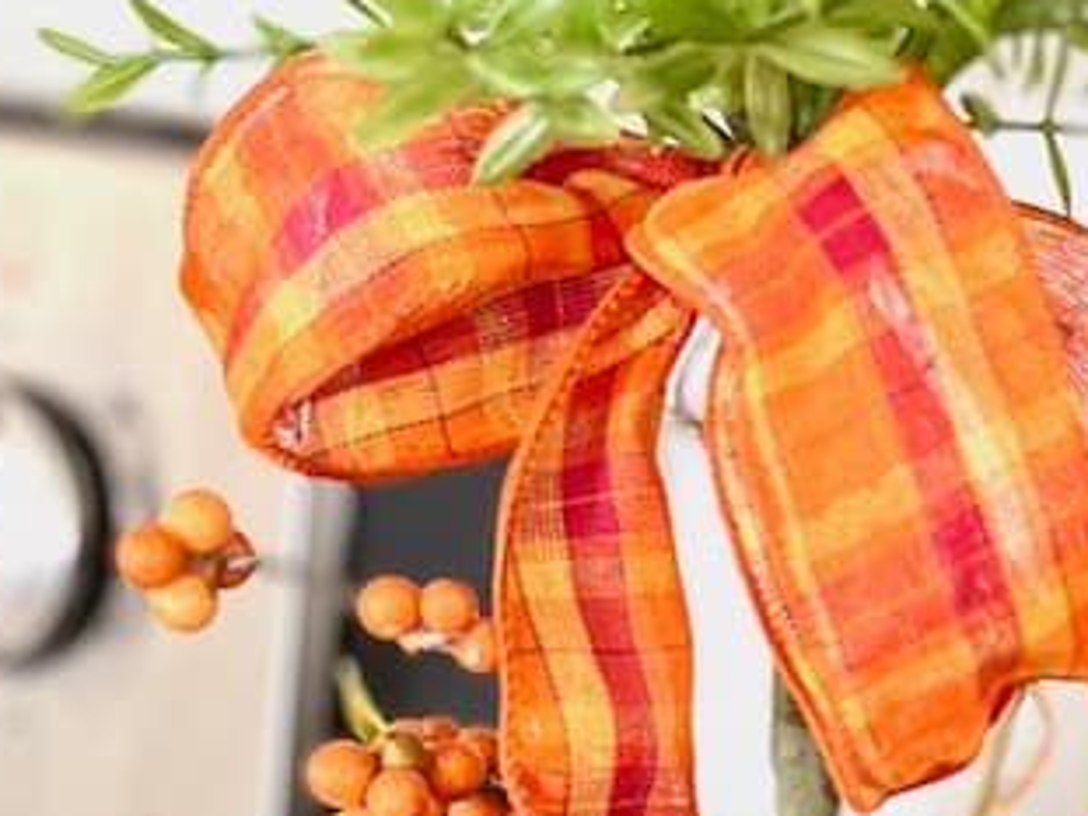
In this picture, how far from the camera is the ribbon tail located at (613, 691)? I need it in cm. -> The ribbon tail located at (613, 691) appears at a camera distance of 56.6 centimeters.
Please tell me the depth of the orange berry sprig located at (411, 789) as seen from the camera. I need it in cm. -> Looking through the camera, the orange berry sprig located at (411, 789) is about 58.2 centimeters away.
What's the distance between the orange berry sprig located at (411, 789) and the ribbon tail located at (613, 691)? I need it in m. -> The actual distance between the orange berry sprig located at (411, 789) and the ribbon tail located at (613, 691) is close to 0.040 meters.
